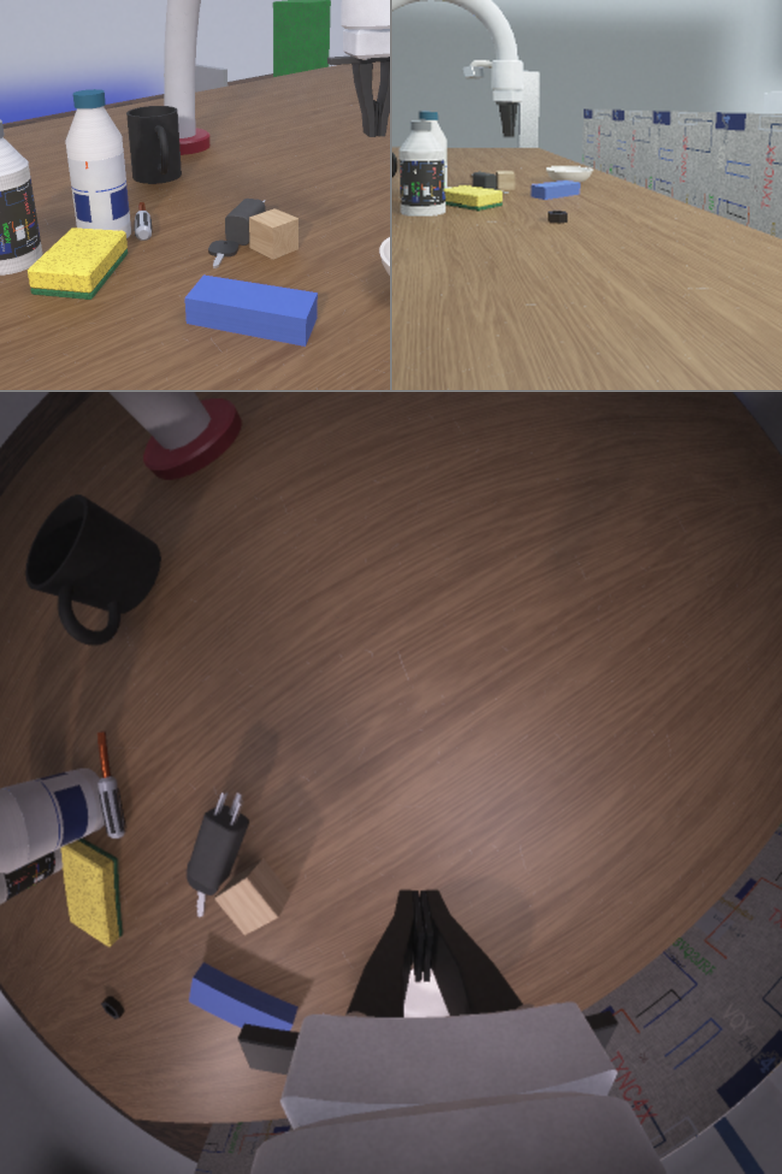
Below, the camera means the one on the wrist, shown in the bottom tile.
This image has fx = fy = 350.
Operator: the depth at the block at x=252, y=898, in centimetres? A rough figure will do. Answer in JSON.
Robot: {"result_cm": 20}
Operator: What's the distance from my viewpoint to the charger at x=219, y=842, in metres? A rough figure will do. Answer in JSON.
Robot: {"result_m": 0.20}
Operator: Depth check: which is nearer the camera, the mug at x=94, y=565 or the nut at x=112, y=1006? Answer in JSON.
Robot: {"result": "mug"}
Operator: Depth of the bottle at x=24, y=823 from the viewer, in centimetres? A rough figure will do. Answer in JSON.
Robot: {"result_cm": 14}
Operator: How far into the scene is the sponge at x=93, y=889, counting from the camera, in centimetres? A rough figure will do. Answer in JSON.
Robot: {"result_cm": 21}
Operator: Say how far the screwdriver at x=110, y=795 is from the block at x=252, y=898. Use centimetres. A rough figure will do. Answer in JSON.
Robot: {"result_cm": 14}
